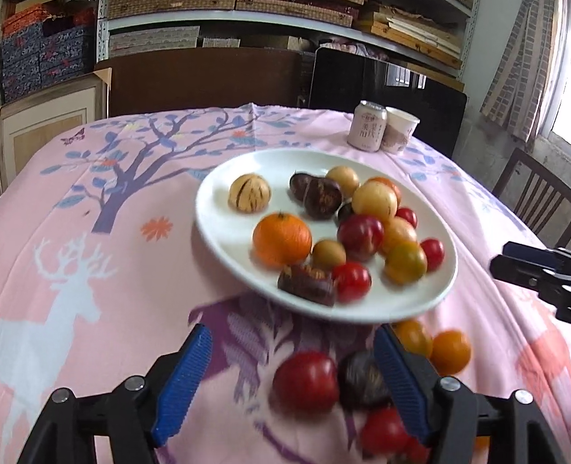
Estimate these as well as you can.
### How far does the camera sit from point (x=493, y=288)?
24.3 centimetres or so.

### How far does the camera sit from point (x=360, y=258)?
23.0 centimetres or so.

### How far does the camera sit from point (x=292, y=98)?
115.9 centimetres or so.

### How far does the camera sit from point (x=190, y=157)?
37.8 centimetres or so.

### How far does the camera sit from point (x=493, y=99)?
109.6 centimetres or so.

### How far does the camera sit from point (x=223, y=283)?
21.0 centimetres or so.

